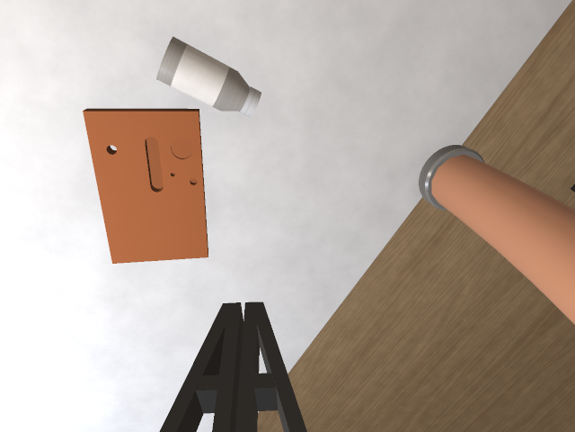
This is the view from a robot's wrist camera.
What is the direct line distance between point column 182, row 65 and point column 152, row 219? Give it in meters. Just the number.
0.187
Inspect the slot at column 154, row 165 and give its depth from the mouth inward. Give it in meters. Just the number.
0.012
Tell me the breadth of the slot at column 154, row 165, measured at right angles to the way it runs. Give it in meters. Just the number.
0.014
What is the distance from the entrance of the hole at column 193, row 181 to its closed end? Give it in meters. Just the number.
0.008
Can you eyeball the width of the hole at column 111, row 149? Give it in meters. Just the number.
0.011
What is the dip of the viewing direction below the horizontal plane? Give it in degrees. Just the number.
62
